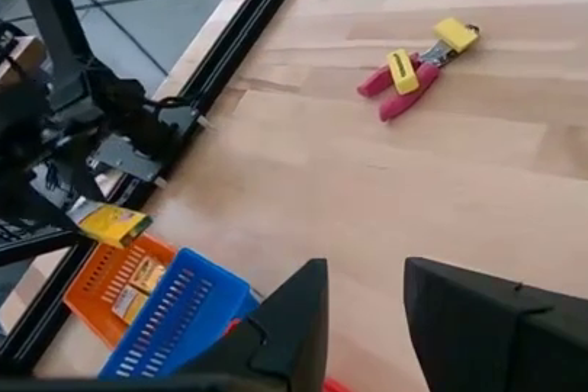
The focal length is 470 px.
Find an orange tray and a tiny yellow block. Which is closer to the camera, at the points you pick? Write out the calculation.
Orange tray: at (92, 294), depth ≈ 55.4 cm
Tiny yellow block: at (398, 58), depth ≈ 49.0 cm
Comparison: 49.0 < 55.4
Closer to the camera: tiny yellow block
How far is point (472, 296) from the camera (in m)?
0.076
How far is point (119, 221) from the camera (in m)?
0.436
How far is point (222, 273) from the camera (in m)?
0.423
